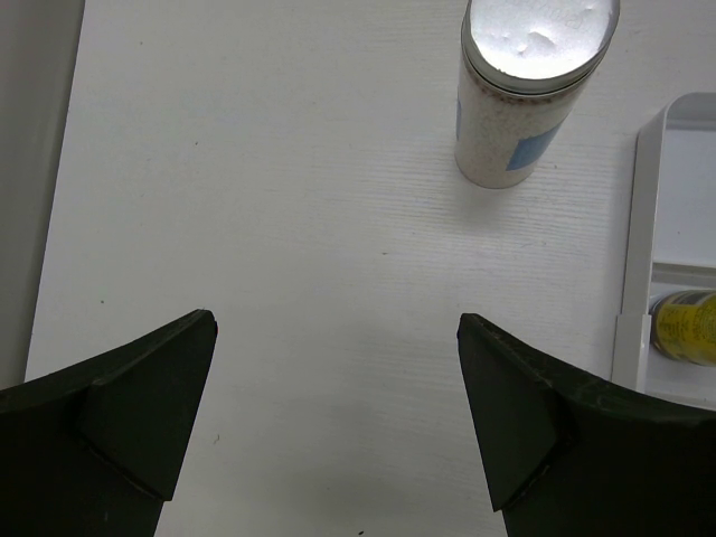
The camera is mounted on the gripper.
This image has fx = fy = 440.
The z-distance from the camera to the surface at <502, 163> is 25.9 cm.
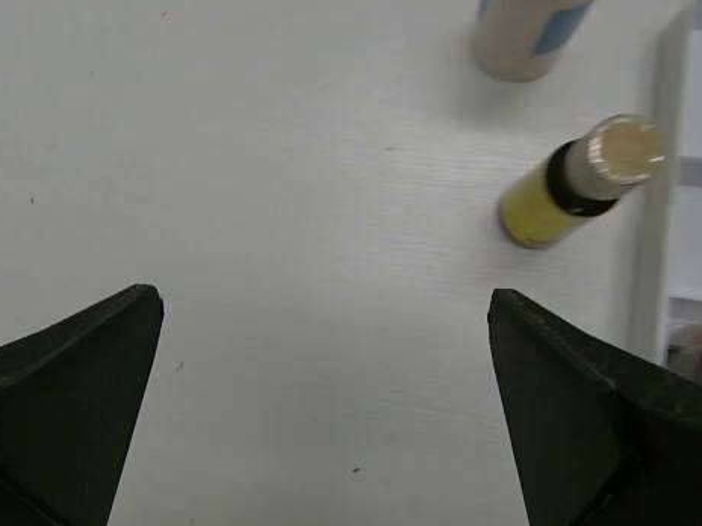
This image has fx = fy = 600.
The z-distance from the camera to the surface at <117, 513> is 37.4 cm.
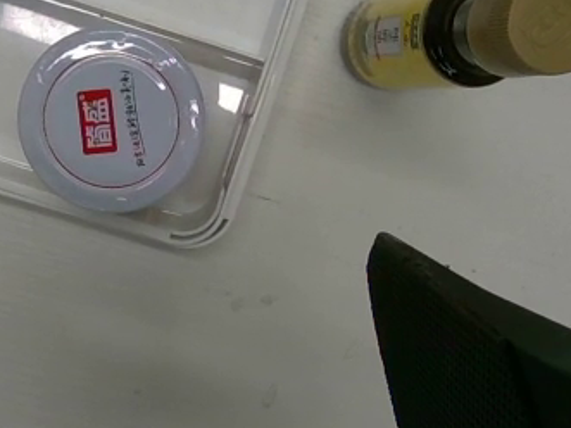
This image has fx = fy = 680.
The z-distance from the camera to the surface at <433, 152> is 34.2 cm.
